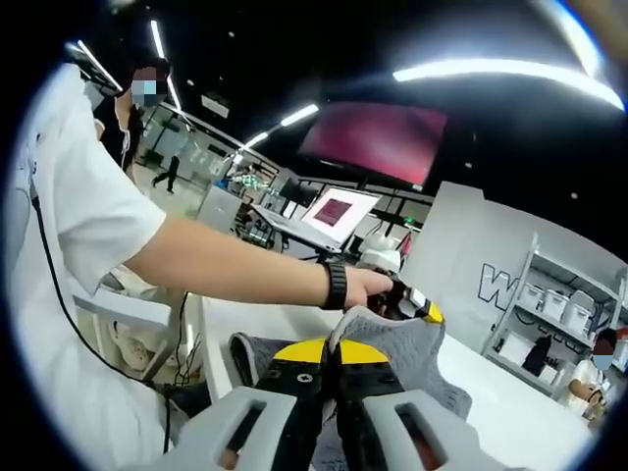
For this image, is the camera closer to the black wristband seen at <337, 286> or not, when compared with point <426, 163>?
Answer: yes
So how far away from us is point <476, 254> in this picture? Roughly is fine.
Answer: approximately 228 cm
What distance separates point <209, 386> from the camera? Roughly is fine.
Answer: approximately 13 cm
